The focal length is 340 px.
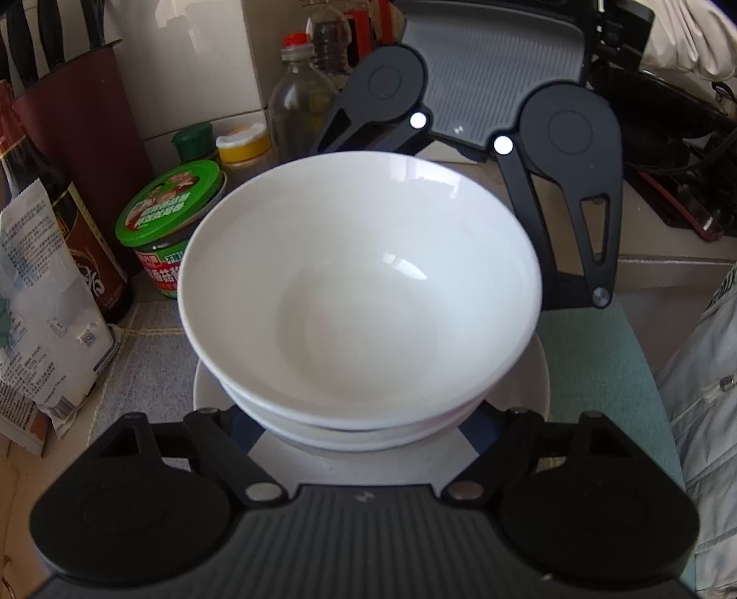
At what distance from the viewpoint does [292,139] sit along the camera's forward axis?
0.926ft

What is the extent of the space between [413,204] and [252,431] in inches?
4.06

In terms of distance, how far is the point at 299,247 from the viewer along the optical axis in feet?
0.452

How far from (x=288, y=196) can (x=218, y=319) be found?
5.8 centimetres

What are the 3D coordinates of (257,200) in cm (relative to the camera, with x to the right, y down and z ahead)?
(-4.1, -4.2, 12.2)

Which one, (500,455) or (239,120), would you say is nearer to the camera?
(500,455)

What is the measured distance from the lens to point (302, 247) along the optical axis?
0.138 meters

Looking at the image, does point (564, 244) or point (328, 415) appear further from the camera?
point (564, 244)

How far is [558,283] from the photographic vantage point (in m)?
0.112

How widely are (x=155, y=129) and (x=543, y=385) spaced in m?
0.414

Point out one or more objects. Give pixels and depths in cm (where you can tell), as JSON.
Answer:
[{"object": "glass bottle", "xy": [299, 92]}, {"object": "white bag", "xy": [42, 323]}, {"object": "dark sauce bottle", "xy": [78, 239], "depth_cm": 19.4}, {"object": "green-lidded jar", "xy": [171, 217], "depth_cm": 21.1}, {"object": "white bowl", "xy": [359, 285], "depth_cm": 14.1}, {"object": "white plate", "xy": [541, 391], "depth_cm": 14.8}]

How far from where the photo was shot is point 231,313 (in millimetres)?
107

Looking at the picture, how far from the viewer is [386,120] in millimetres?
135

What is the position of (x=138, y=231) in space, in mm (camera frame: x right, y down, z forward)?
(-169, -58, 210)

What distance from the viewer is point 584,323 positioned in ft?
0.703

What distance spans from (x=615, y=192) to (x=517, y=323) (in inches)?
2.55

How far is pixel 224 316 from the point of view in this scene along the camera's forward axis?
0.102m

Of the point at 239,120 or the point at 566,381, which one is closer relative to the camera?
the point at 566,381
